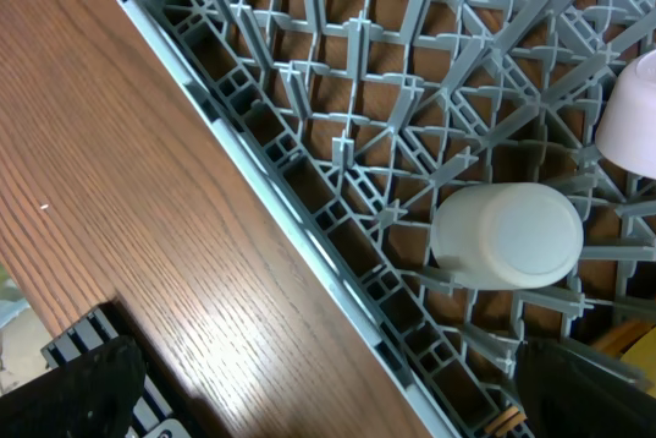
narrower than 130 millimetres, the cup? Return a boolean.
True

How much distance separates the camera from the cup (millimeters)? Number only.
212

